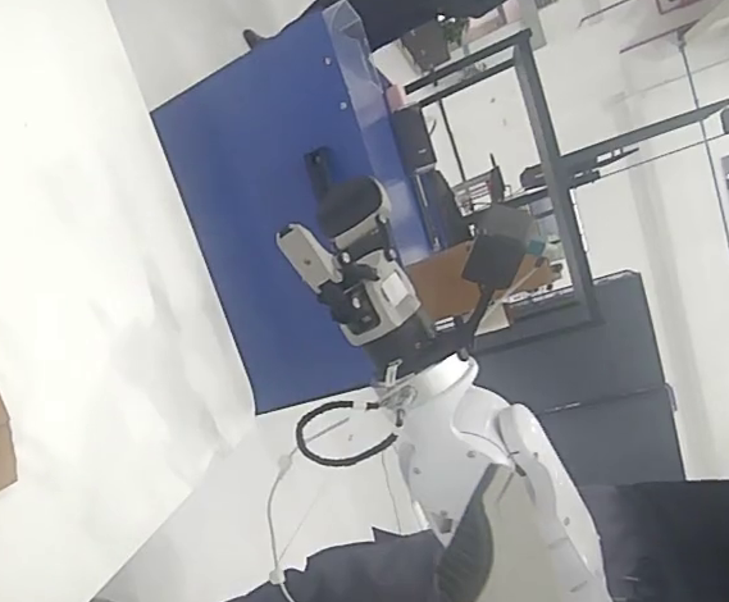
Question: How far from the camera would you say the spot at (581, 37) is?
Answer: about 270.0 in

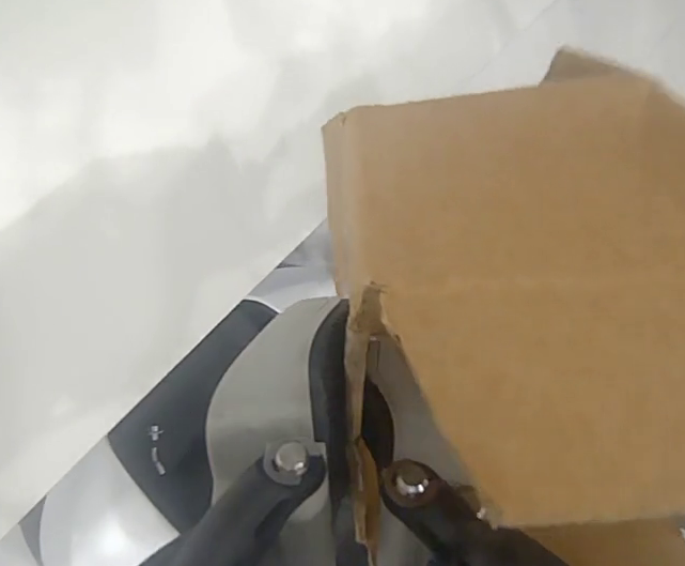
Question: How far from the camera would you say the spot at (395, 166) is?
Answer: about 4.6 in

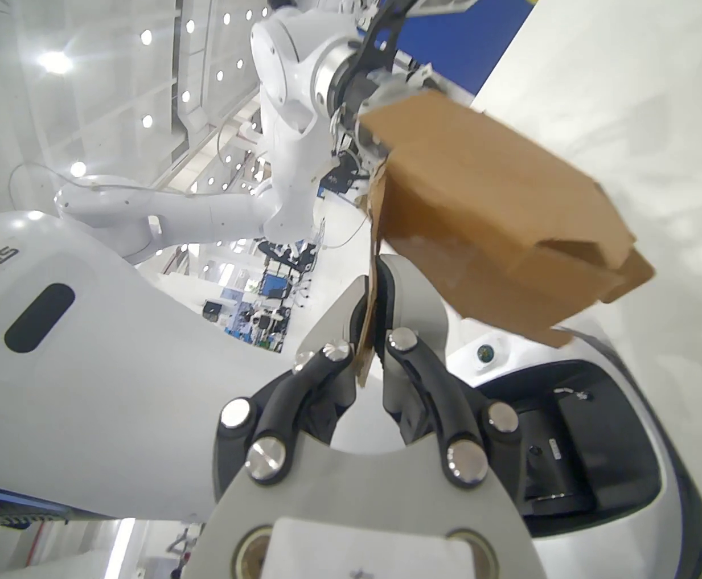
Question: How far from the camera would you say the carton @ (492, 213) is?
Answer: about 4.1 in

